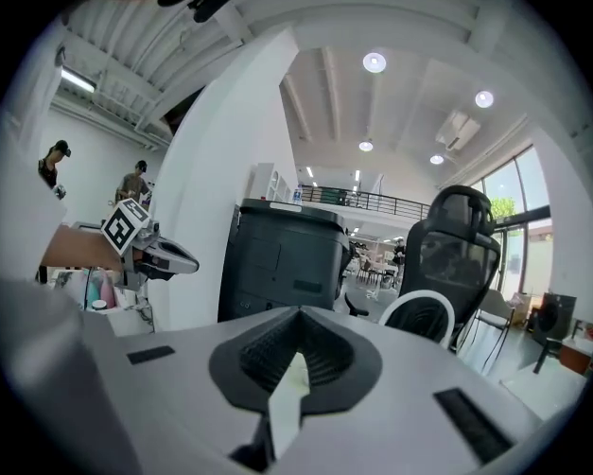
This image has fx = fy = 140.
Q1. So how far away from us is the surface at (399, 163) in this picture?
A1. about 4.66 meters

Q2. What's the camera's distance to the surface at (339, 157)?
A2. about 5.54 meters

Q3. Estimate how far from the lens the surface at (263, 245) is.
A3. about 0.62 meters

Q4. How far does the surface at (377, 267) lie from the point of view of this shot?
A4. about 4.40 meters

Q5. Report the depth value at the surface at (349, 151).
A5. about 5.27 meters

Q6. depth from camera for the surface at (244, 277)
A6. about 0.63 meters

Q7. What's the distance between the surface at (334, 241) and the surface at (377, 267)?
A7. about 4.69 meters

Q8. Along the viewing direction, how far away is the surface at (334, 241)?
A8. about 0.61 meters

